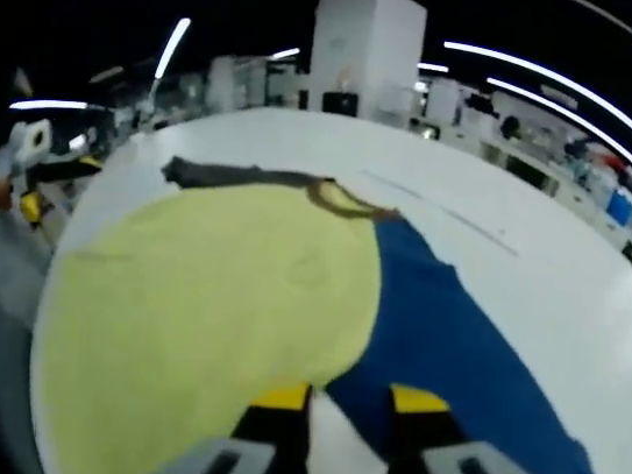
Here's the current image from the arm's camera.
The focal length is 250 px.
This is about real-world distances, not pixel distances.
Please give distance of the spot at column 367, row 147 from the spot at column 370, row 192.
309 mm
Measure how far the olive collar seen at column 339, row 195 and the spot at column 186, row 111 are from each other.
5951 mm
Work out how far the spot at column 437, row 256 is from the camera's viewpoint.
230 mm
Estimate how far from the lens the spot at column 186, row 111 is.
4536 mm
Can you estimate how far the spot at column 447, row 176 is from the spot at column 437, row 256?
321 mm
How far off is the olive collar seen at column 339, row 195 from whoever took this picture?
322 mm
